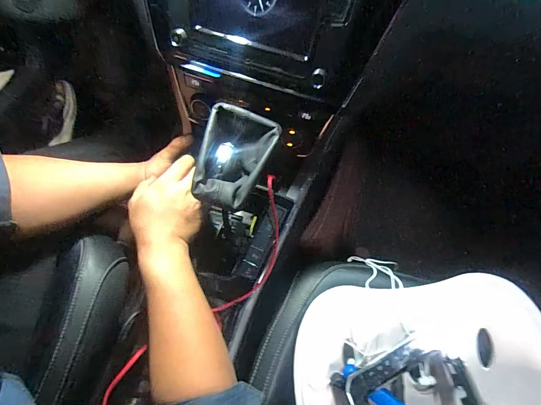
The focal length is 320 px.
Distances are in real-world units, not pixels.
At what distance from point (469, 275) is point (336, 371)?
228 millimetres

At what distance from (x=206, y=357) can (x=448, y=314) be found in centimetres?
33.5

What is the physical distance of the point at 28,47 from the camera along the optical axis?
0.672 meters

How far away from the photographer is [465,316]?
441 millimetres

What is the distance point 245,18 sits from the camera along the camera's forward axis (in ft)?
1.164

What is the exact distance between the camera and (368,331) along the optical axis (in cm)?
44.9

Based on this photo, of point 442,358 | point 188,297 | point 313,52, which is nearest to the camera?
point 313,52

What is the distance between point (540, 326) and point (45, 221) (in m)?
0.665

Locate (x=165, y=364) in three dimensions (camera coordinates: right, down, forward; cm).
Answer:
(-11.1, 17.1, 33.5)

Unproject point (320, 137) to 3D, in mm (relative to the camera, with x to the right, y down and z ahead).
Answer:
(72, -95, 462)

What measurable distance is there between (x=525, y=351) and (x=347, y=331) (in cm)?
23.3

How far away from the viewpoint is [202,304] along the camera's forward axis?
390mm

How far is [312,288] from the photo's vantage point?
481mm

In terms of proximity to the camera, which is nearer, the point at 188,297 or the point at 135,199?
the point at 188,297

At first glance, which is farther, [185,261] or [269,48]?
[185,261]

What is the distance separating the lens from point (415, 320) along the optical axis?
447 mm

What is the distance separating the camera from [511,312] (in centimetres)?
42.6

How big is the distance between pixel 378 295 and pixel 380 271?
43 mm

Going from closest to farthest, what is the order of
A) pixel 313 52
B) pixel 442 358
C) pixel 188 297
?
pixel 313 52
pixel 188 297
pixel 442 358

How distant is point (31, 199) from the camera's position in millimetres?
400

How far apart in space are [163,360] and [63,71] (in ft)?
2.389

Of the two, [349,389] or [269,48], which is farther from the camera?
[349,389]

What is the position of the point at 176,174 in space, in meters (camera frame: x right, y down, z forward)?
(-0.133, -0.040, 0.446)
